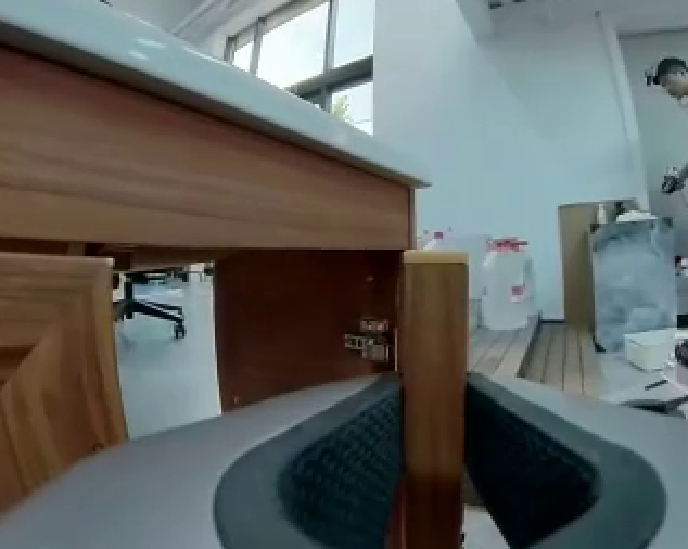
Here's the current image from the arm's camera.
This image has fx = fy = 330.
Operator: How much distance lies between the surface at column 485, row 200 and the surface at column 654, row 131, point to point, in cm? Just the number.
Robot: 156.4
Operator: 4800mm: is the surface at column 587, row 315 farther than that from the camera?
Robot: no
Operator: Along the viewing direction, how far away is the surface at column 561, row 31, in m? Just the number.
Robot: 1.915
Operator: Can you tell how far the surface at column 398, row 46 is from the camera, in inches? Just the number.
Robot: 115.1
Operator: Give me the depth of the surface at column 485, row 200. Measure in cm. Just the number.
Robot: 251.8
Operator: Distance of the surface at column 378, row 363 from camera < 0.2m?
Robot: no
